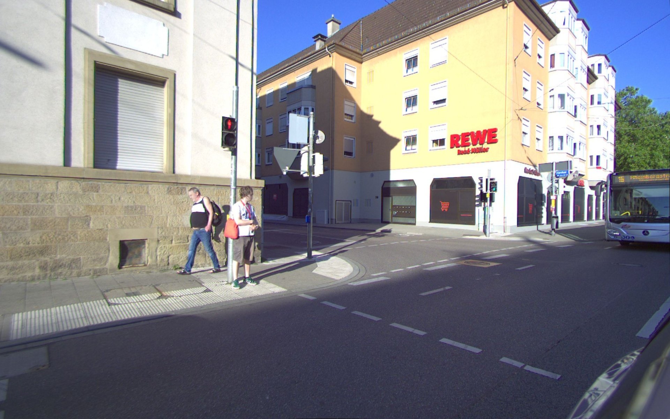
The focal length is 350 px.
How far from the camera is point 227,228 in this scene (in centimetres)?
624

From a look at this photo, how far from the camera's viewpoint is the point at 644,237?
12756mm

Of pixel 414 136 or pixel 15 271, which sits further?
pixel 414 136

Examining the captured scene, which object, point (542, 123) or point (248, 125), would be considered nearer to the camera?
point (248, 125)

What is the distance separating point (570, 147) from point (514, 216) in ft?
29.0

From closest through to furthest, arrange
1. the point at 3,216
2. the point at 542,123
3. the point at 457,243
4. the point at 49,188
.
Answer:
the point at 3,216 < the point at 49,188 < the point at 457,243 < the point at 542,123

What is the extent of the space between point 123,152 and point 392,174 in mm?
21249

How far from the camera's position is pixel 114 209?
21.7 feet

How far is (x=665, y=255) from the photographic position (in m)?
10.7

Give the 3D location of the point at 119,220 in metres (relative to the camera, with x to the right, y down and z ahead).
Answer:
(-4.07, 0.27, 6.68)

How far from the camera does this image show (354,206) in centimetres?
2828

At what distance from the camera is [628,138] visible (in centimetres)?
5492

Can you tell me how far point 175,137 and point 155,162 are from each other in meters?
0.66

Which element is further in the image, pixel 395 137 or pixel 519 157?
pixel 395 137

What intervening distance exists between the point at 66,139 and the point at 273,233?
41.2 ft

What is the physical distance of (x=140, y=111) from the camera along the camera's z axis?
7.19 meters

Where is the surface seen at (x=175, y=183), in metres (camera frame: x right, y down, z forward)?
(-3.29, -0.44, 7.34)

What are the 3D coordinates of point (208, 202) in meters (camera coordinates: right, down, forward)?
(-2.47, -0.07, 7.00)

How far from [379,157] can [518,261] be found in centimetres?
1847

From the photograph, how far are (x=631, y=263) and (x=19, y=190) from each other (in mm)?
13484

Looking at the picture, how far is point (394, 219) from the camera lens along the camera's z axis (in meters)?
26.0

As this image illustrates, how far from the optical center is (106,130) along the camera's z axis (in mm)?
6773

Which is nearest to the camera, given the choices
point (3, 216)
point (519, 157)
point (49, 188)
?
point (3, 216)
